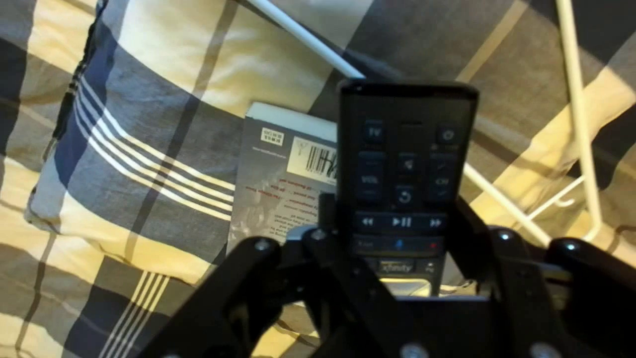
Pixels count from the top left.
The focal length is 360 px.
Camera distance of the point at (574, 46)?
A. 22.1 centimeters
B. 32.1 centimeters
A
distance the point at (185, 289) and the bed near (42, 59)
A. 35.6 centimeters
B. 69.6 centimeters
A
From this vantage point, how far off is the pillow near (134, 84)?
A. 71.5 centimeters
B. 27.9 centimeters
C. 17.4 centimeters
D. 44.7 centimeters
B
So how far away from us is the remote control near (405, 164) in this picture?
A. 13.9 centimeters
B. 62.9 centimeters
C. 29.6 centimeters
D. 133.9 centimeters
A
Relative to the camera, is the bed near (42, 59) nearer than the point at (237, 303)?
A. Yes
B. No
B
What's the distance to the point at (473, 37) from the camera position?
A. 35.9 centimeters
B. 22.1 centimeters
B
